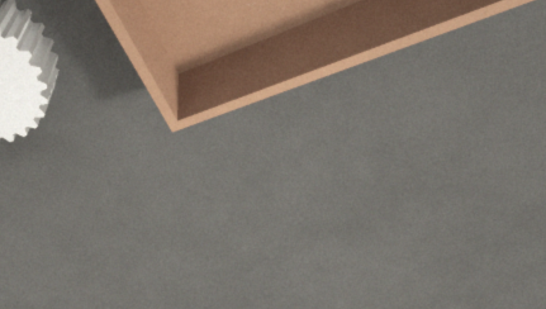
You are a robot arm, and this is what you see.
the spot at pixel (x=85, y=85) vs the spot at pixel (x=414, y=122) farther = The spot at pixel (x=414, y=122).
larger camera distance the spot at pixel (x=212, y=36) or the spot at pixel (x=373, y=146) = The spot at pixel (x=373, y=146).
distant one of the spot at pixel (x=490, y=86), the spot at pixel (x=399, y=302) = The spot at pixel (x=399, y=302).
